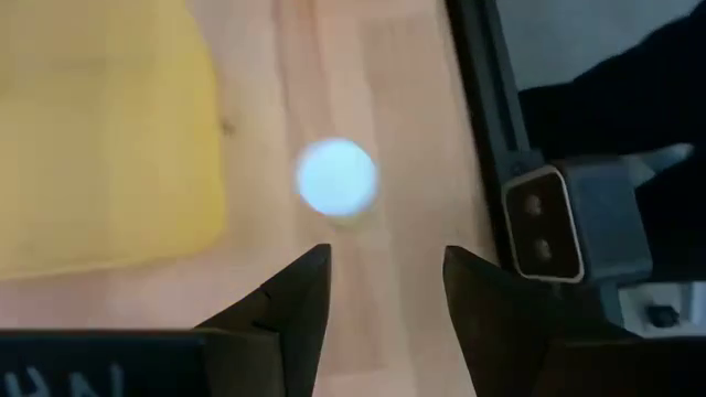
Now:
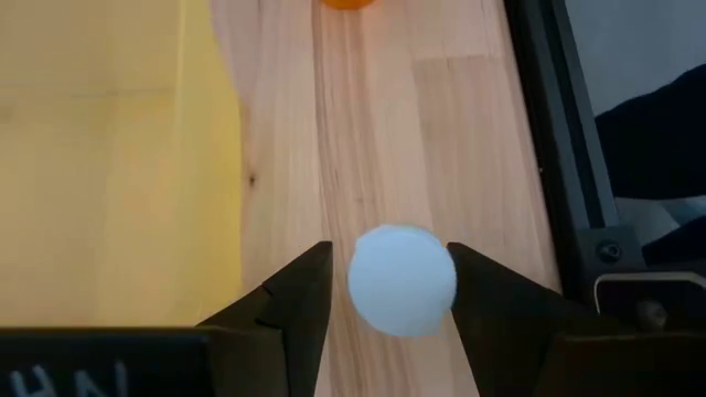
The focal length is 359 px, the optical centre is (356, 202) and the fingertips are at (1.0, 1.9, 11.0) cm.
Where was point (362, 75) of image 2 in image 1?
[316, 35]
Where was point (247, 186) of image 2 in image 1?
[224, 137]
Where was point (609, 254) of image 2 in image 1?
[518, 172]
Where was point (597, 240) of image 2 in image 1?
[511, 163]
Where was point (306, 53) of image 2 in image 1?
[266, 17]
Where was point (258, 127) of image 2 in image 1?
[229, 85]
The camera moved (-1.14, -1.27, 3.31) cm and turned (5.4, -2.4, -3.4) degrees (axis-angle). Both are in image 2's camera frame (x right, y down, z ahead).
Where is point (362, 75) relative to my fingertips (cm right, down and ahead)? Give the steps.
In image 1: (316, 35)
Lens distortion: small
With the camera's turn undone = (316, 35) rotated by (-5.4, 2.4, 3.4) degrees = (341, 73)
Disparity in x = 341 − 362 = -21 px
Pixels from centre = 341 − 356 = -15 px
Depth = (focal length × move right − pixels from centre × move ahead) ÷ disparity = (359 × (-1.14) − (-15) × 3.31) ÷ (-21) = (-409.26 − (-49.65)) ÷ (-21) = -359.61 ÷ (-21) = 17.1 cm
Right of the camera = (x − centre x) × depth ÷ focal length = (362 − 356) × 17.1 ÷ 359 = 0.3 cm
Down from the camera = (y − centre y) × depth ÷ focal length = (75 − 202) × 17.1 ÷ 359 = -6.0 cm
From the fingertips = (right, down, depth) − fingertips = (0.3, -6.0, 17.1) − (1.0, 1.9, 11.0) = (-0.7, -7.9, 6.1) cm
Between the fingers? no
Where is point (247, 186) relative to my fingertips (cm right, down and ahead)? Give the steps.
In image 1: (224, 137)
Lens distortion: small
With the camera's turn undone = (224, 137) rotated by (-5.4, 2.4, 3.4) degrees = (245, 165)
Disparity in y = 165 − 186 = -21 px
Pixels from centre = 165 − 202 = -37 px
Depth = (focal length × move down − pixels from centre × move ahead) ÷ disparity = (359 × (-1.27) − (-37) × 3.31) ÷ (-21) = (-455.93 − (-122.47)) ÷ (-21) = -333.46 ÷ (-21) = 15.9 cm
Right of the camera = (x − centre x) × depth ÷ focal length = (247 − 356) × 15.9 ÷ 359 = -4.8 cm
Down from the camera = (y − centre y) × depth ÷ focal length = (186 − 202) × 15.9 ÷ 359 = -0.7 cm
From the fingertips = (right, down, depth) − fingertips = (-4.8, -0.7, 15.9) − (1.0, 1.9, 11.0) = (-5.8, -2.6, 4.9) cm
Between the fingers? no
